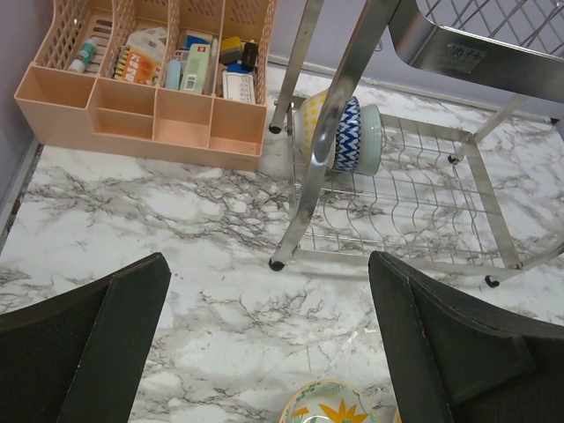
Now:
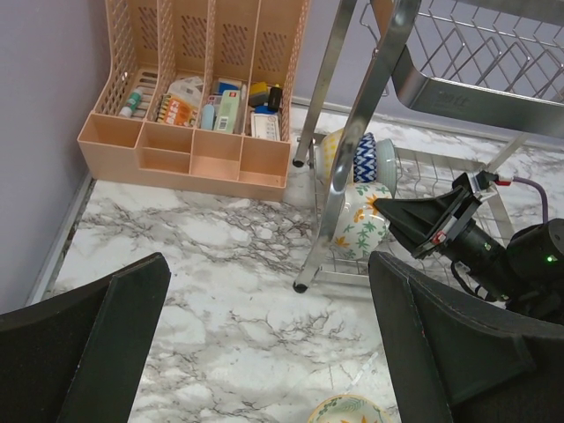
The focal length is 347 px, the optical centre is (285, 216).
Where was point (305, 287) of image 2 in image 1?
[282, 265]
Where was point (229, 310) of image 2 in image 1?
[199, 291]
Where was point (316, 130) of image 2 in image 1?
[295, 93]
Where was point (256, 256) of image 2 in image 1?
[229, 231]
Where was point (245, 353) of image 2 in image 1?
[217, 337]
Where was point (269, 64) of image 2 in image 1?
[243, 16]
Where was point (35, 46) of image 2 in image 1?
out of view
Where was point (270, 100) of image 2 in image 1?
[245, 57]
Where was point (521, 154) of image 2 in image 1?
[505, 124]
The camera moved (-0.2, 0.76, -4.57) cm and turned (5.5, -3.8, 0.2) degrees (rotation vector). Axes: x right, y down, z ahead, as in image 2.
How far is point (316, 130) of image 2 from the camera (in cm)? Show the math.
In image 1: (295, 93)
Lens distortion: small
With the camera's turn undone = (295, 93) rotated by (-5.5, 3.8, -0.2) degrees = (317, 129)
Parallax in x = 317 - 316 = 1 px, too small to triangulate
Depth ≈ 76.3 cm
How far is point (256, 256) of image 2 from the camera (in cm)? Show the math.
In image 1: (229, 231)
Lens distortion: small
With the camera's turn undone = (229, 231) rotated by (-5.5, 3.8, -0.2) degrees = (252, 265)
Parallax in y = 265 - 256 = 9 px, too small to triangulate
Depth ≈ 56.1 cm
